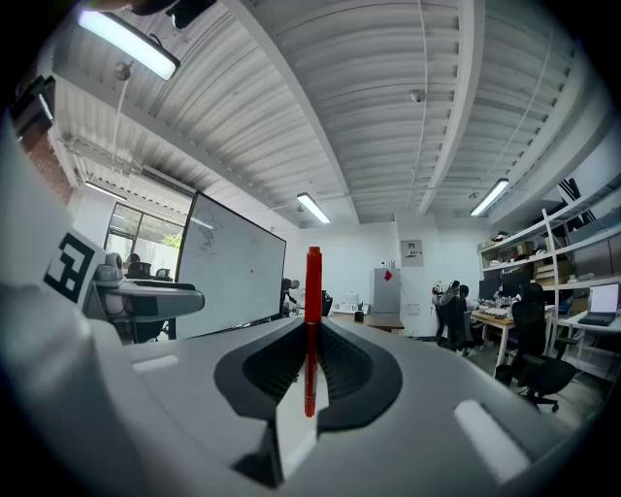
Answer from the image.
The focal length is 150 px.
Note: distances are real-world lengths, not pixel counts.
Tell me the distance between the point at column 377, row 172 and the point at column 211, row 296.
About 2.46 m.
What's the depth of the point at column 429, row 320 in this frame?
About 2.25 m.
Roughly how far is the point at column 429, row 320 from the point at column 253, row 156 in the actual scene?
About 4.16 m.
